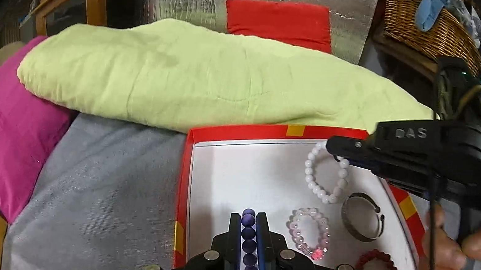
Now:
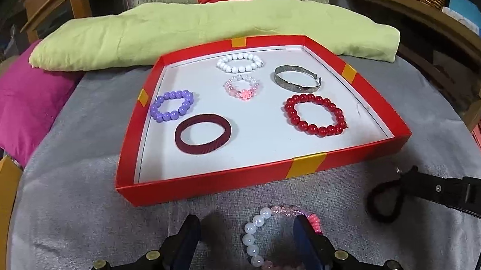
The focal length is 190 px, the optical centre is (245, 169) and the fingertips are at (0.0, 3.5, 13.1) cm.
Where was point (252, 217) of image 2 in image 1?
out of view
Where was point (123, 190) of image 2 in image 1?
out of view
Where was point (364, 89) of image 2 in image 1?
[417, 233]
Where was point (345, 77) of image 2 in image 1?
[402, 210]
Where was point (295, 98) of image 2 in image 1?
[365, 258]
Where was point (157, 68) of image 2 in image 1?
[186, 151]
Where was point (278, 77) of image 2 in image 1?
[350, 222]
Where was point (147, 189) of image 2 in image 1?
out of view
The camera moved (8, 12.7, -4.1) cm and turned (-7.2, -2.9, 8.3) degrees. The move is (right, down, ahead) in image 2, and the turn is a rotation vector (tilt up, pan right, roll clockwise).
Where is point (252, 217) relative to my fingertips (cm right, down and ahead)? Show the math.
Same point in image 1: out of view, so can't triangulate
Depth by eye ~ 12.8 cm
Right of the camera = (x - centre x) * depth / focal length = (252 - 245) * 12.8 / 190 = 0.5 cm
Down from the camera = (y - centre y) * depth / focal length = (217 - 169) * 12.8 / 190 = 3.2 cm
Offset = (right, down, depth) - fingertips = (0.5, 3.2, 12.8) - (0.0, 3.5, 13.1) = (0.5, -0.3, -0.3) cm
Between the fingers? yes
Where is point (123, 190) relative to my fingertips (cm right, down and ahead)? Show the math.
Same point in image 1: out of view, so can't triangulate
Depth by eye ~ 11.5 cm
Right of the camera ~ -8.7 cm
Down from the camera ~ 1.5 cm
Offset = (right, down, depth) - fingertips = (-8.7, 1.5, 11.5) - (0.0, 3.5, 13.1) = (-8.7, -2.0, -1.6) cm
Between the fingers? no
